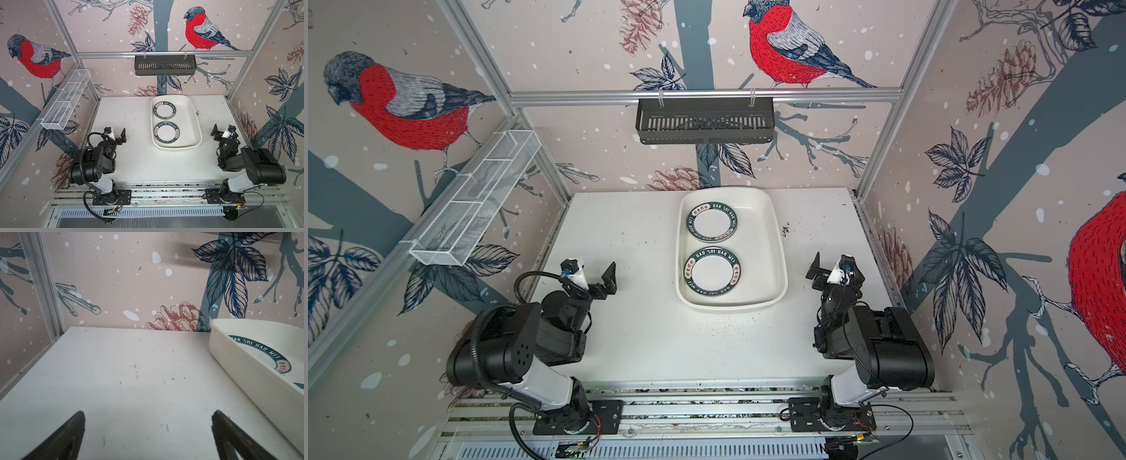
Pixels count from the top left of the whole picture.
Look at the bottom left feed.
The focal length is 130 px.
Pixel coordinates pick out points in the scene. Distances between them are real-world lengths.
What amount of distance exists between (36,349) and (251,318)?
0.829 meters

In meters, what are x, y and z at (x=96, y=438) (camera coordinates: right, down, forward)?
(-0.081, 0.126, 0.187)

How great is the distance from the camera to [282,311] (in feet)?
1.913

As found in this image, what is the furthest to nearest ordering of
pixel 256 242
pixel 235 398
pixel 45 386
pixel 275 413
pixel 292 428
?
pixel 256 242 → pixel 235 398 → pixel 45 386 → pixel 275 413 → pixel 292 428

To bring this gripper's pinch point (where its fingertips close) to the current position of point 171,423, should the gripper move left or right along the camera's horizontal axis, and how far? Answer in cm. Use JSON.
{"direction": "right", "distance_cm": 3.7}

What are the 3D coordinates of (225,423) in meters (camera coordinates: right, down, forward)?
(0.046, 0.045, 0.083)

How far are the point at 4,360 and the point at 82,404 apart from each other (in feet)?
0.781

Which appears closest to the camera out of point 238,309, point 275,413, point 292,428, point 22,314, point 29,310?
point 292,428

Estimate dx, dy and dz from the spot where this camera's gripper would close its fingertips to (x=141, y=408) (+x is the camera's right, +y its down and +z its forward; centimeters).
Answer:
(-1.6, 5.7, 13.8)

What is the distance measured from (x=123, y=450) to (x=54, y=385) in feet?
0.594

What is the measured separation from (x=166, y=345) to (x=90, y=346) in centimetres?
23.7

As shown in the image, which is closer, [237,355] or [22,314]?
[237,355]

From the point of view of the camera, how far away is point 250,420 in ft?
0.786

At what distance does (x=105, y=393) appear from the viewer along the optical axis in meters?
0.251

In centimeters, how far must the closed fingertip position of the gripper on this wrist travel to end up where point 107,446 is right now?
13.3

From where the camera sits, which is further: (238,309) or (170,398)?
(238,309)

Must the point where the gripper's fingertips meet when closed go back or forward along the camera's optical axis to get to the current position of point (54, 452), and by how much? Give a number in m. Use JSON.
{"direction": "back", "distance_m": 0.031}

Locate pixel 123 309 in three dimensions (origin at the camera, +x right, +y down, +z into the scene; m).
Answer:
(-0.108, -0.128, 0.482)

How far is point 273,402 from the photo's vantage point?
221 mm

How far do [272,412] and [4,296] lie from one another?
586mm

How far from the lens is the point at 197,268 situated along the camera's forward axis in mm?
458

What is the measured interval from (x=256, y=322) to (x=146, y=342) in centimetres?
39.3

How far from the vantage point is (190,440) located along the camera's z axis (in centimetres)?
20.2

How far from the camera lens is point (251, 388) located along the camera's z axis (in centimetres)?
26.2

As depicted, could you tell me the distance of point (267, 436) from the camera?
0.717 feet

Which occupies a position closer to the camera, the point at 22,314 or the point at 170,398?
the point at 170,398

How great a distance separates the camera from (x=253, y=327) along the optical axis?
466 millimetres
